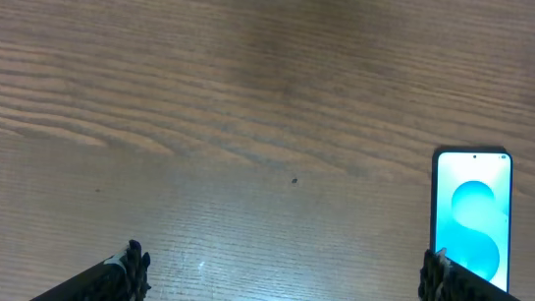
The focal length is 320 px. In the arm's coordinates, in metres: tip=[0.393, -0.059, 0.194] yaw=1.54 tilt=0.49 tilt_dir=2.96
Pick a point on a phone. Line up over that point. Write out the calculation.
Phone: at (472, 169)
Where the gripper would land: (267, 201)
Gap right in the picture ≈ 0.193 m
Gap up in the picture ≈ 0.032 m
Picture right, in the arm's axes = (cos(yaw), sin(yaw)) = (cos(1.54), sin(1.54)) = (0.031, 1.000)
Picture up, in the arm's axes = (-sin(yaw), cos(yaw)) = (-1.000, 0.031)
Move = gap right · picture right + gap up · picture up = 0.193 · (0.031, 1.000) + 0.032 · (-1.000, 0.031) = (-0.026, 0.194) m
New position = tip + move = (0.393, -0.059) + (-0.026, 0.194) = (0.367, 0.135) m
Length of the move = √((-0.026)² + 0.194²) = 0.196 m
Already lined up (within 0.02 m)? 0.196 ≥ 0.02, so no
